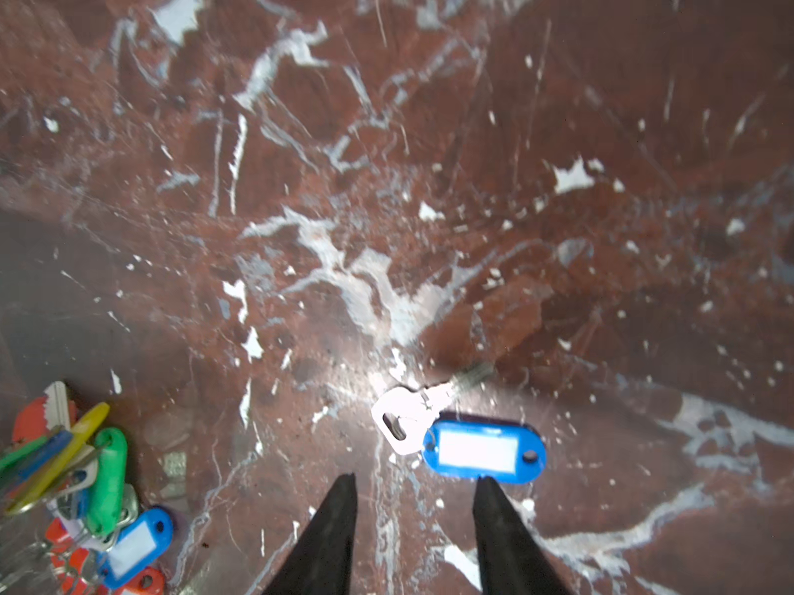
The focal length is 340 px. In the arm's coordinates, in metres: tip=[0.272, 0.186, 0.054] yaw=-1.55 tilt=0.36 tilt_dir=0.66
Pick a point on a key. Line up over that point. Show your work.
Key: pixel (405, 412)
Spot straight below the gripper: (431, 409)
Error right in the picture ≈ -0.011 m
Error up in the picture ≈ -0.003 m
Picture right, in the arm's axes = (cos(yaw), sin(yaw)) = (cos(-1.55), sin(-1.55)) = (0.021, -1.000)
Picture up, in the arm's axes = (-sin(yaw), cos(yaw)) = (1.000, 0.021)
Move = error right × picture right + error up × picture up = -0.011 × (0.021, -1.000) + (-0.003) × (1.000, 0.021) = (-0.003, 0.011) m
Goal = tip + move = (0.272, 0.186) + (-0.003, 0.011) = (0.269, 0.197) m
Length of the move = √((-0.003)² + 0.011²) = 0.011 m
Already lined up (within 0.02 m)? 0.011 < 0.02, so yes
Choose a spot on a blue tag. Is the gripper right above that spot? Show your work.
Blue tag: pixel (468, 449)
Spot straight below the gripper: (431, 409)
Error right in the picture ≈ 0.016 m
Error up in the picture ≈ -0.014 m
Picture right, in the arm's axes = (cos(yaw), sin(yaw)) = (cos(-1.55), sin(-1.55)) = (0.021, -1.000)
Picture up, in the arm's axes = (-sin(yaw), cos(yaw)) = (1.000, 0.021)
Move = error right × picture right + error up × picture up = 0.016 × (0.021, -1.000) + (-0.014) × (1.000, 0.021) = (-0.014, -0.016) m
Goal = tip + move = (0.272, 0.186) + (-0.014, -0.016) = (0.258, 0.170) m
Length of the move = √((-0.014)² + (-0.016)²) = 0.021 m
Lined up (within 0.02 m)? 0.021 ≥ 0.02, so no
